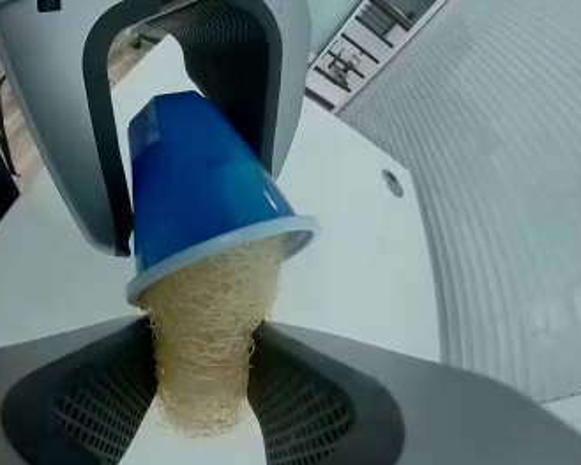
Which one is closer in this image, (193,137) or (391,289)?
(193,137)

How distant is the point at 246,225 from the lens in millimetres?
71

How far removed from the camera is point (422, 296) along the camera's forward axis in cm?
44.7

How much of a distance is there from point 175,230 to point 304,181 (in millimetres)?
312

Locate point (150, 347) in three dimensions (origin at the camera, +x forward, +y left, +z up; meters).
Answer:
(0.079, 0.044, -0.040)

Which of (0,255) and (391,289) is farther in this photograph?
(391,289)

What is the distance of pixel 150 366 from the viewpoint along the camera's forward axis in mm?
79

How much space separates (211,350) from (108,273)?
0.489 ft

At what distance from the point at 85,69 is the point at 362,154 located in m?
0.508

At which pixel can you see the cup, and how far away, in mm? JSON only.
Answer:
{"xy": [193, 181], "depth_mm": 72}

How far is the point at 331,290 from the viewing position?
32.1 cm

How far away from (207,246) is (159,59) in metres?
0.354

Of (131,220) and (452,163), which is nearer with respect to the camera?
(131,220)

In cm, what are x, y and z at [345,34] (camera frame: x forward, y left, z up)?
(184.2, -53.5, 153.5)

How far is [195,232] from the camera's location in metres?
0.067

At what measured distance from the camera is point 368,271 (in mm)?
378

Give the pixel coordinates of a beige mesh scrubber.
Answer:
(203,340)

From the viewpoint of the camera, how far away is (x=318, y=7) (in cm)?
138.3

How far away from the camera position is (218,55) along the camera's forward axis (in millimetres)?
105
